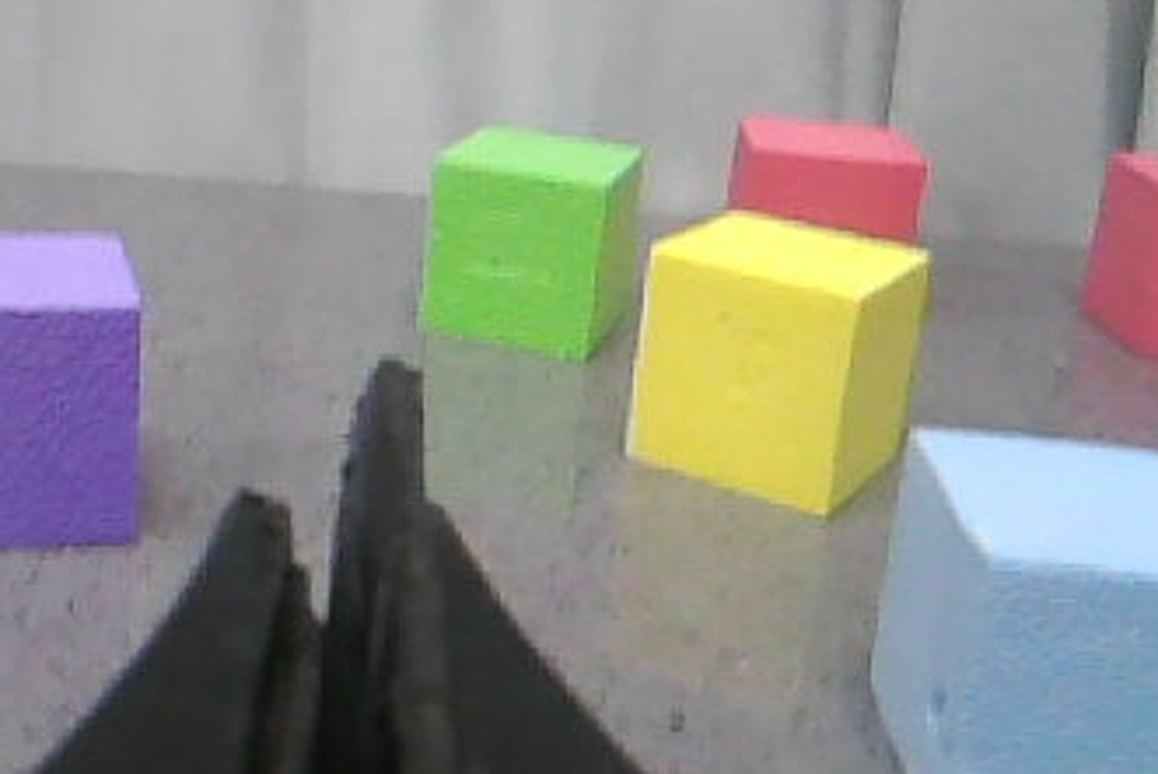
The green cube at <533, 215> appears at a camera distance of 0.568 meters.
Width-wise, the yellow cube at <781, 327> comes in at 0.080 meters.
